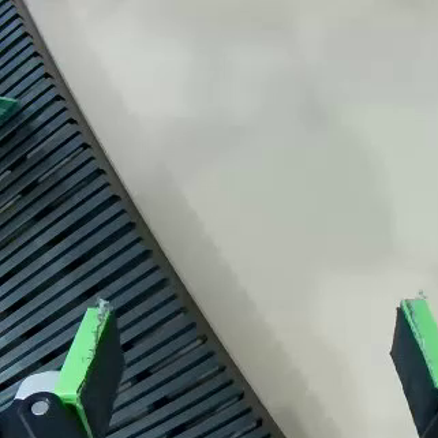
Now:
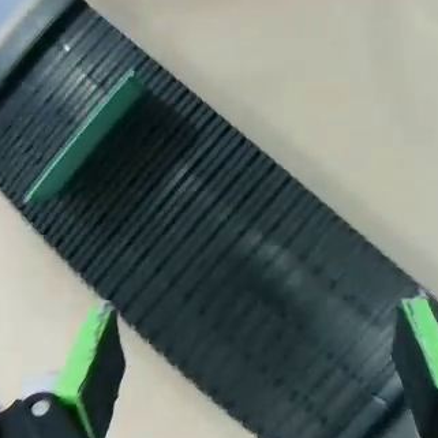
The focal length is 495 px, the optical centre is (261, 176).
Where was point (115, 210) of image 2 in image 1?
out of view
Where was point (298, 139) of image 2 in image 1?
[219, 241]
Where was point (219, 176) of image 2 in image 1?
[75, 271]
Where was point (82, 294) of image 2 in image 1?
out of view
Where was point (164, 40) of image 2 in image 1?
[77, 32]
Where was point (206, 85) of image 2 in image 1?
[111, 116]
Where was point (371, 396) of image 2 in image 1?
out of view
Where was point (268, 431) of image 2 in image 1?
out of view
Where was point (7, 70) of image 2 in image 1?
out of view
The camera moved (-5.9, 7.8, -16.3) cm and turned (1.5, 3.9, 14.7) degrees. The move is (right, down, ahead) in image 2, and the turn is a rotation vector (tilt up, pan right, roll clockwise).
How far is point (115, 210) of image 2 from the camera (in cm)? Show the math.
Same point in image 1: out of view, so can't triangulate
Depth ~ 39.1 cm
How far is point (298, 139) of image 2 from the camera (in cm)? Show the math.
Same point in image 1: (219, 241)
Lens distortion: small
With the camera's turn undone = (219, 241) rotated by (-1.5, -3.9, -14.7) degrees = (205, 268)
Disparity in y = 268 - 139 = 129 px
Pixels from centre = 268 - 176 = 92 px
Depth = (focal length * move down - pixels from centre * move ahead) / disparity = (495 * 7.8 - 92 * (-16.3)) / 129 = (3861 - (-1499.6)) / 129 = 5360.6 / 129 = 41.6 cm
